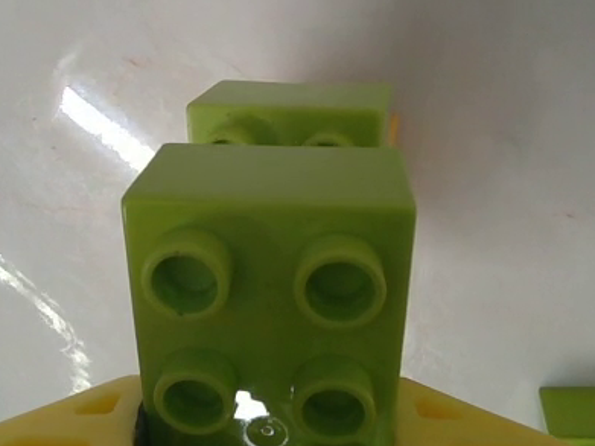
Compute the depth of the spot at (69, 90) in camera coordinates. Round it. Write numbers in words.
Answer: sixteen centimetres
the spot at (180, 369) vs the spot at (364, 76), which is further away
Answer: the spot at (364, 76)
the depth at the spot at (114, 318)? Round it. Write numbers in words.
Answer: nineteen centimetres
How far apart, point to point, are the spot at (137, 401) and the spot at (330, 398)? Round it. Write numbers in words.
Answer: three centimetres
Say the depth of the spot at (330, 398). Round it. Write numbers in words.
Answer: eight centimetres
